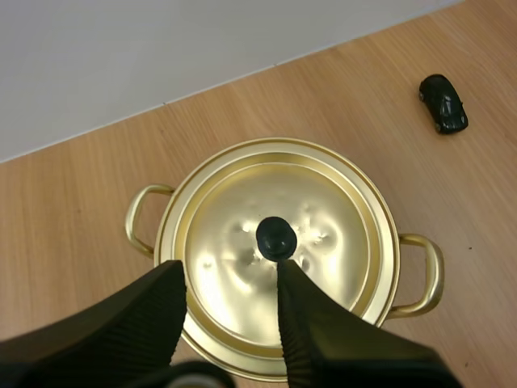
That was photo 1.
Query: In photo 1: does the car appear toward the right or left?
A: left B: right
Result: B: right
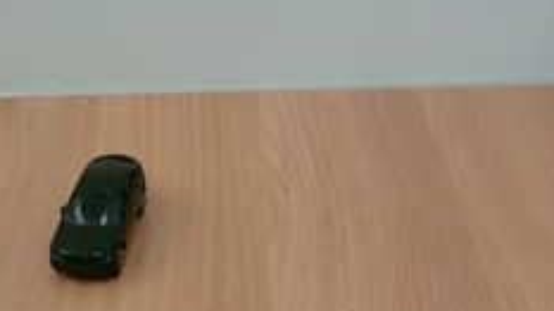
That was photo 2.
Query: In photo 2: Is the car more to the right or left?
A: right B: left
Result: B: left
